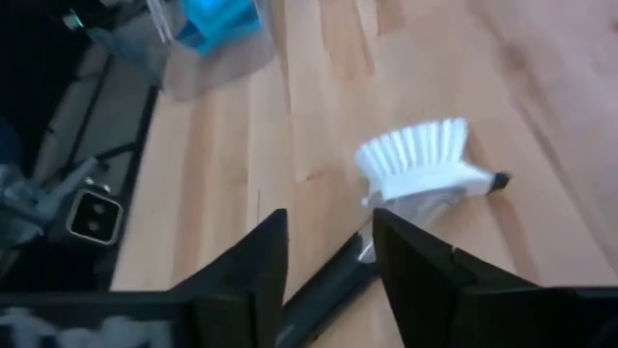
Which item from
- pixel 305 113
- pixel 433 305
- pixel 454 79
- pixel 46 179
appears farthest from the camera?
pixel 46 179

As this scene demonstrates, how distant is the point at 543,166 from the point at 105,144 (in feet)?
7.612

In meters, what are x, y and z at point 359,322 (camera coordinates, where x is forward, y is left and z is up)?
(0.195, -0.033, -0.094)

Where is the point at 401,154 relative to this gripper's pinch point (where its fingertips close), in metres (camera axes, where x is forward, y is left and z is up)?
(0.089, -0.049, 0.030)

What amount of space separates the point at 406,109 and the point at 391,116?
0.50 inches

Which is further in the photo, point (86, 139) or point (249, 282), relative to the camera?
point (86, 139)

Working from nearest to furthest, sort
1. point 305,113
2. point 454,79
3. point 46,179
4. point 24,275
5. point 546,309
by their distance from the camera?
point 546,309 → point 454,79 → point 305,113 → point 24,275 → point 46,179

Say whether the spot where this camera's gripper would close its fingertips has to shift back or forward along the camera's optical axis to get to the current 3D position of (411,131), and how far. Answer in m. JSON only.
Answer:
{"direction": "forward", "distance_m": 0.090}

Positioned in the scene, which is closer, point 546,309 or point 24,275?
point 546,309

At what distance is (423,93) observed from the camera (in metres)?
0.260

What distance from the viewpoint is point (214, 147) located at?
1.061 ft

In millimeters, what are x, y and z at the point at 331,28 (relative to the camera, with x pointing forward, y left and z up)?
(347, -27, 159)

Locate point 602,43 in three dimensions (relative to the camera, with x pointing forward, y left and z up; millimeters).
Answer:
(224, -213, 93)

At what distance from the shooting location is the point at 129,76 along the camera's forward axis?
2.361m

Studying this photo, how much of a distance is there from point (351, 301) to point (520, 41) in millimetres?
242

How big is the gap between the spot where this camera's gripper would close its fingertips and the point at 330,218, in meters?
0.128

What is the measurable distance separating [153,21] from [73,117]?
2465mm

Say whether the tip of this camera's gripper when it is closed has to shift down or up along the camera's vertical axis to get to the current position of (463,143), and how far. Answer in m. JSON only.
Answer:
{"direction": "up", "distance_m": 0.036}

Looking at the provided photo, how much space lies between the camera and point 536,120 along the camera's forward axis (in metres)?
0.215

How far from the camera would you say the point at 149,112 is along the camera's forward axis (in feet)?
1.323

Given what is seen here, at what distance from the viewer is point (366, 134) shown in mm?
261

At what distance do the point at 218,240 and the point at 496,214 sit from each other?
20.9cm

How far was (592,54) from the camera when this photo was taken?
0.222 metres

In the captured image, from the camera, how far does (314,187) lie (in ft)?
0.839

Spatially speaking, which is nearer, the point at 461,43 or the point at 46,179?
the point at 461,43

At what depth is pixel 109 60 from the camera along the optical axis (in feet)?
8.694

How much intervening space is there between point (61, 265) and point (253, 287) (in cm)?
35.9
